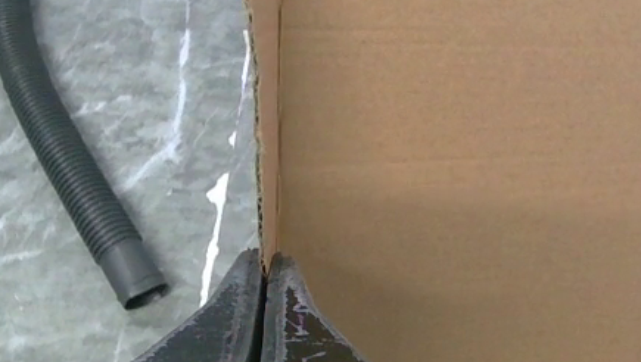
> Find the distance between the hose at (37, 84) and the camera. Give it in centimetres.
Approximately 34.0cm.
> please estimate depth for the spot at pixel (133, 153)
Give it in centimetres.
Approximately 35.1cm.
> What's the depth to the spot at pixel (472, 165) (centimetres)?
Approximately 19.6cm.
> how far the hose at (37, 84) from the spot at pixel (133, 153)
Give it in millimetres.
Approximately 63mm.
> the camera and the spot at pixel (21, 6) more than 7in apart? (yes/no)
Yes.
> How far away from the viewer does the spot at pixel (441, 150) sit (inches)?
Approximately 7.5in.
